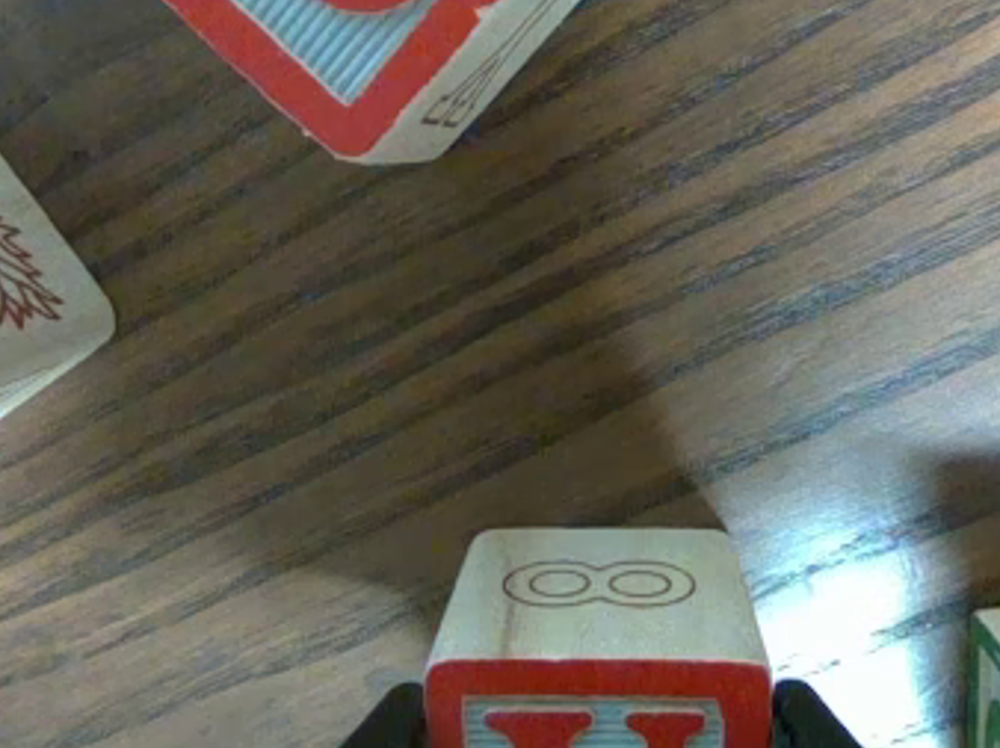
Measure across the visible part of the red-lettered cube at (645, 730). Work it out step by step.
True size ≈ 2.9 cm
Edges: (430, 730), (767, 730)
Apparent size = 767 - 430 = 337 px
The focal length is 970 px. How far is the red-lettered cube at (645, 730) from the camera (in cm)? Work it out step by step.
Depth = focal length * true size / apparent size = 970 * 2.9 / 337 = 8.3 cm
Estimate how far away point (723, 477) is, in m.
0.11
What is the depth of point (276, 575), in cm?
11.3
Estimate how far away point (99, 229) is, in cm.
10.4
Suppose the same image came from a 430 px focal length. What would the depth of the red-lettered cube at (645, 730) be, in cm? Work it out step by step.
Depth = focal length * true size / apparent size = 430 * 2.9 / 337 = 3.7 cm
